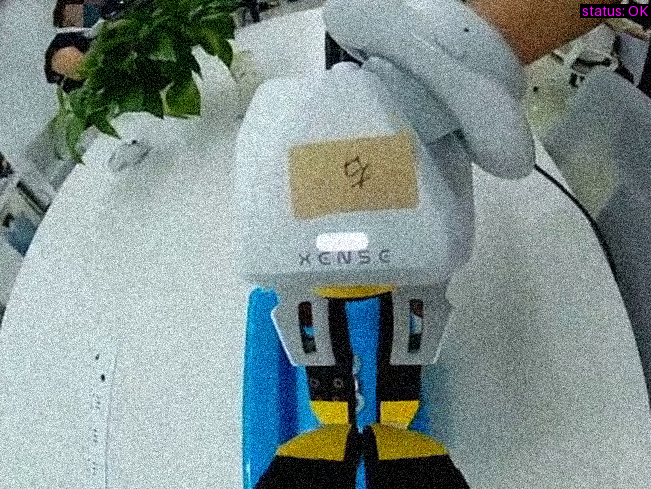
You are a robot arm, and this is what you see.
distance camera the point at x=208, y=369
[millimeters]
About 263 mm.
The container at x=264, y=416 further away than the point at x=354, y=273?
Yes.
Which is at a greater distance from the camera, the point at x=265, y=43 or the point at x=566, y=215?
The point at x=265, y=43.
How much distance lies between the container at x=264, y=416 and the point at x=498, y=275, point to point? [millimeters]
About 237 mm.
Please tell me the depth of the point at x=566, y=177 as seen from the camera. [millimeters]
About 335 mm.
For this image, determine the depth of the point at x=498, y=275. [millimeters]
About 255 mm.
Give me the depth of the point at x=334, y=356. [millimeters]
About 143 mm.
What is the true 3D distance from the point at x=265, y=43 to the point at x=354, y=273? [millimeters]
About 1125 mm.
